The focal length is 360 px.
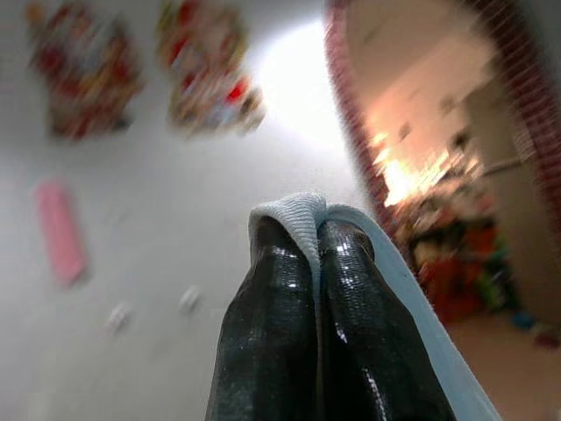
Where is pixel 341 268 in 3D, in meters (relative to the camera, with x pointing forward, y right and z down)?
(0.068, 0.011, 0.011)

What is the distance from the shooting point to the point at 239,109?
1.024 meters

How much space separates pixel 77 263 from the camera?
2.845 ft

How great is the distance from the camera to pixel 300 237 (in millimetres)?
75

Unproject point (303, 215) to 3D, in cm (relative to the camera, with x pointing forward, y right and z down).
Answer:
(8.0, 0.5, 0.1)

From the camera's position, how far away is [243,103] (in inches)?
40.54

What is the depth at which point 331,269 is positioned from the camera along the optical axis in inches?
2.69

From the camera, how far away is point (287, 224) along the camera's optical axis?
79 millimetres

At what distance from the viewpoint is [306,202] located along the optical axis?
82mm

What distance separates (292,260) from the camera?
0.069 m

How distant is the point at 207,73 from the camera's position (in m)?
1.028
